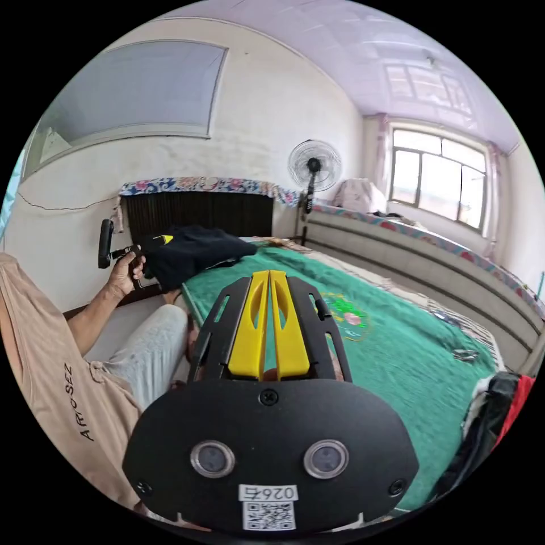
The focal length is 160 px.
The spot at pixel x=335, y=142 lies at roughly one hundred seventy-four centimetres from the camera.
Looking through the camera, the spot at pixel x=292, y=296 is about nine centimetres away.
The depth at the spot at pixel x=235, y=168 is one hundred twenty-one centimetres.
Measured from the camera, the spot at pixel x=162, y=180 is eighty-three centimetres away.
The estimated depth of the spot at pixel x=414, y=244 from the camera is one hundred two centimetres.
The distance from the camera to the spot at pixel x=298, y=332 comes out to seven centimetres.
